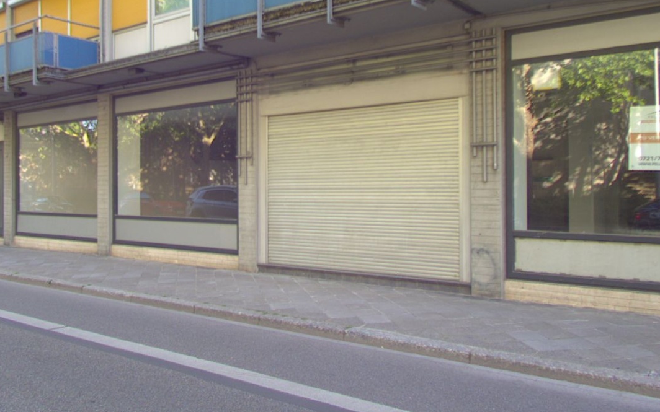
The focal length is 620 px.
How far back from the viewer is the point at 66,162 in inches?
628

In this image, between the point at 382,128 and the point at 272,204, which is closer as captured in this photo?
the point at 382,128

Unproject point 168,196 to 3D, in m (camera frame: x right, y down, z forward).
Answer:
(-5.13, -0.28, 19.21)

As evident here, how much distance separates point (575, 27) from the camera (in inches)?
308

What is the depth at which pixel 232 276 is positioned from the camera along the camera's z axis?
10292 mm

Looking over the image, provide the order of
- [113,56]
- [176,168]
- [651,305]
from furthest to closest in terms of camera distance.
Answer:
[176,168] → [113,56] → [651,305]

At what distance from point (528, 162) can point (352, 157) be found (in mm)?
2400

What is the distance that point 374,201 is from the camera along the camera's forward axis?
30.4 feet

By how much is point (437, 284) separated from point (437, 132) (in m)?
2.01

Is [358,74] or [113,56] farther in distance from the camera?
[113,56]

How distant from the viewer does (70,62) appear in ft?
39.0

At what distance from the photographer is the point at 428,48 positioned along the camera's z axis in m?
8.81

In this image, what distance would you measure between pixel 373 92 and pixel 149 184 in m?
11.1

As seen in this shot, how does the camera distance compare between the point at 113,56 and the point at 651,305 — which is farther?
the point at 113,56

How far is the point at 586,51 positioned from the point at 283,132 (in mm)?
4430

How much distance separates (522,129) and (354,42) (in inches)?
103

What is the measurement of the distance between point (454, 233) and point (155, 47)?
22.3 ft

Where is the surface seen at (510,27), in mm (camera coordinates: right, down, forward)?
(2250, -2220, 8278)

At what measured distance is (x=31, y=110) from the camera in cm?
1419

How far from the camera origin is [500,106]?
8.19 metres

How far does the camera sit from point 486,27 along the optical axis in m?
8.24

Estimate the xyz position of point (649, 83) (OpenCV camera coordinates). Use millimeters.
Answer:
(5892, -2261, 12700)

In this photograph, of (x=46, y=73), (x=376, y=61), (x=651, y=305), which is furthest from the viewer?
(x=46, y=73)
